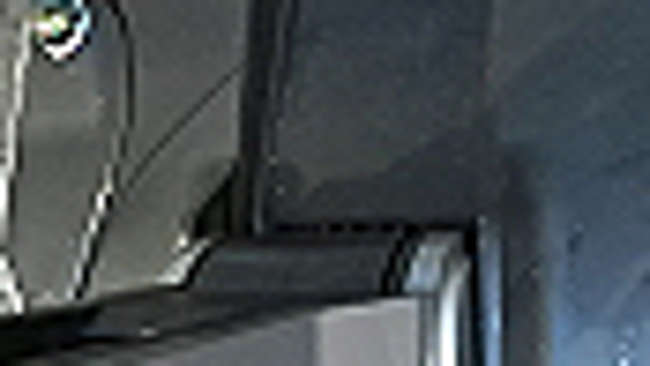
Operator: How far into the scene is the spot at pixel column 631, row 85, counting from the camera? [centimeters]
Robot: 37.4 cm
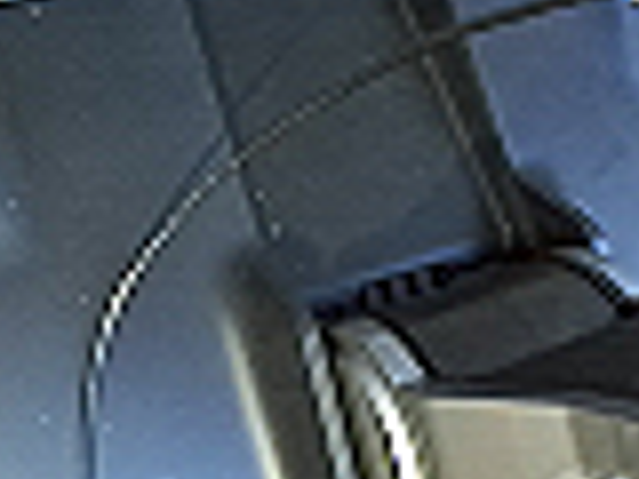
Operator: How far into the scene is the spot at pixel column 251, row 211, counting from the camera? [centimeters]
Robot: 43.2 cm
